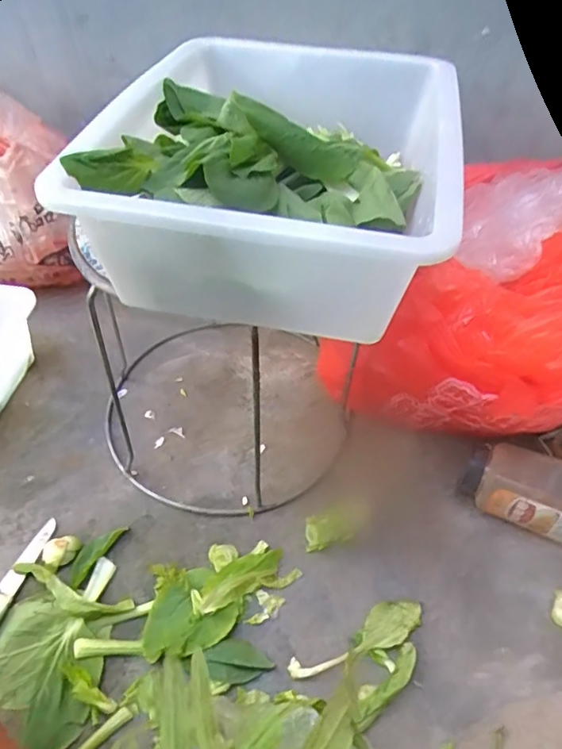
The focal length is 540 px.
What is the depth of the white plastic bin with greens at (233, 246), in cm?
52.0
